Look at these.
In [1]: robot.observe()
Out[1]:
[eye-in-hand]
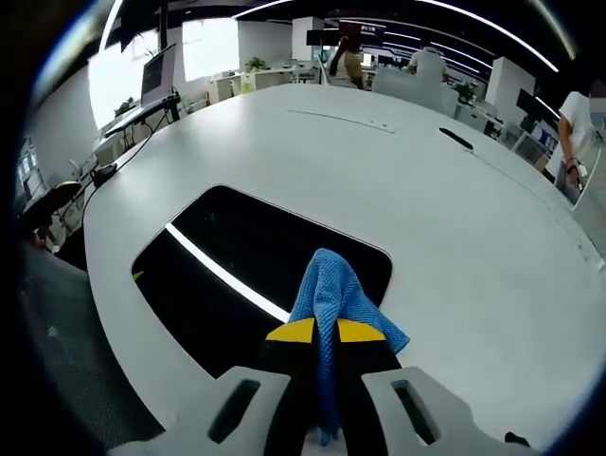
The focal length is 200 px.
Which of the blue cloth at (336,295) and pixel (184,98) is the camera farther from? Pixel (184,98).
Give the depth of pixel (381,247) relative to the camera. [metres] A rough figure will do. Around 0.18 m.
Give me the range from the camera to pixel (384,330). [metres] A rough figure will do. Around 0.11 m.
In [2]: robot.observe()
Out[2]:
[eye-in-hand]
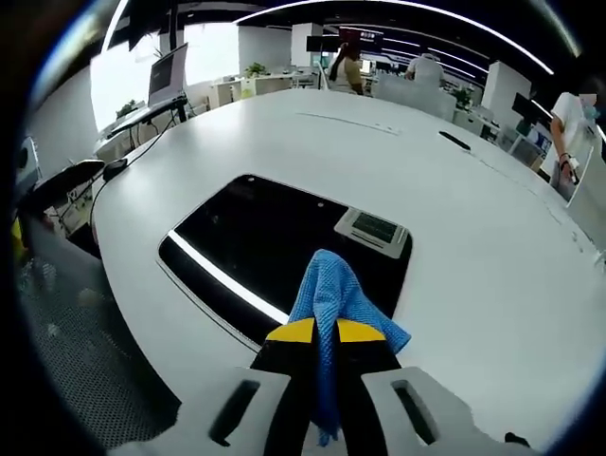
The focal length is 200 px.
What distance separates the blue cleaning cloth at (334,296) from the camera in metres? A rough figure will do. Around 0.12 m.
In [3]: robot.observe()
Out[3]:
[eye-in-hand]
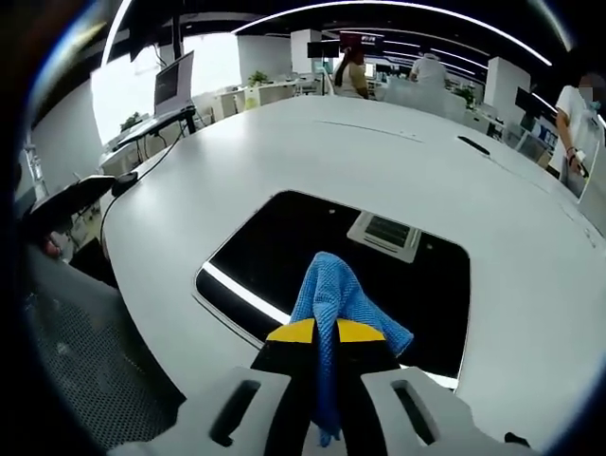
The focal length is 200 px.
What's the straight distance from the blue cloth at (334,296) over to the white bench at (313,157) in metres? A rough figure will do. Around 0.27 m.
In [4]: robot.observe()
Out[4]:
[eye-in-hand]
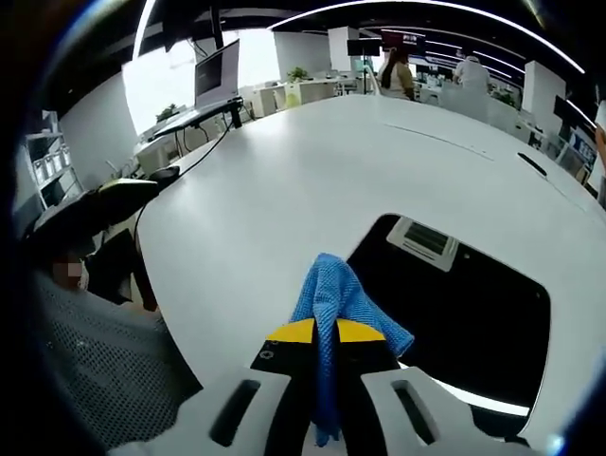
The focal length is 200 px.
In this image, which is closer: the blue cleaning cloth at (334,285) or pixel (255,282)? The blue cleaning cloth at (334,285).
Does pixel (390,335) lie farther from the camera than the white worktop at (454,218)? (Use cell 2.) Nope.
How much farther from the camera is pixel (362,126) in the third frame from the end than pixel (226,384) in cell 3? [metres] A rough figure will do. 0.41 m.
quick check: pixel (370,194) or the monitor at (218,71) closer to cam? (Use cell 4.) Pixel (370,194).
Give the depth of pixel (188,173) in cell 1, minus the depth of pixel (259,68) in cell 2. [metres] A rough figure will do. -2.97 m.
